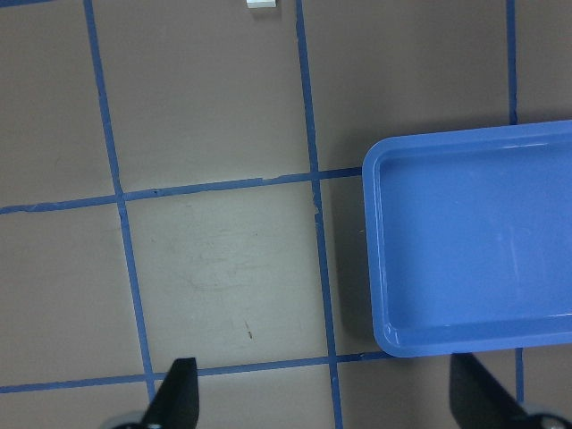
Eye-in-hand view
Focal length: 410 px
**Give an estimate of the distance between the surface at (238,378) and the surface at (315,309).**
137 millimetres

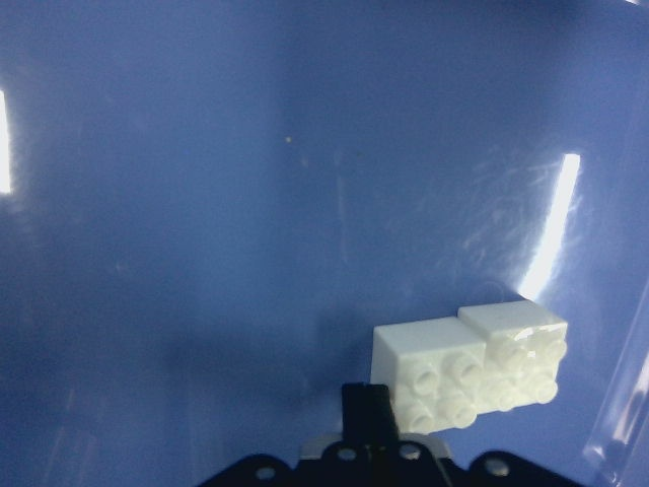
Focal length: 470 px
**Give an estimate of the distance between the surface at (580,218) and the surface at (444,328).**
71 millimetres

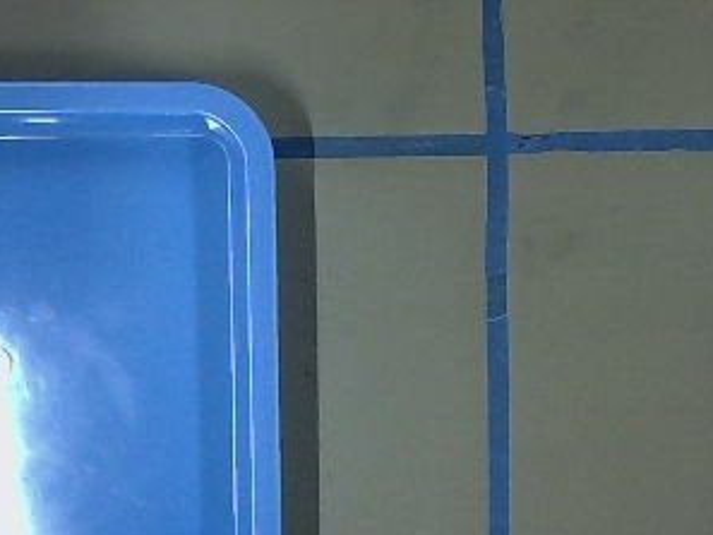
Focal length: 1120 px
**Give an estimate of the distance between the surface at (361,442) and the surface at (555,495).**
99 millimetres

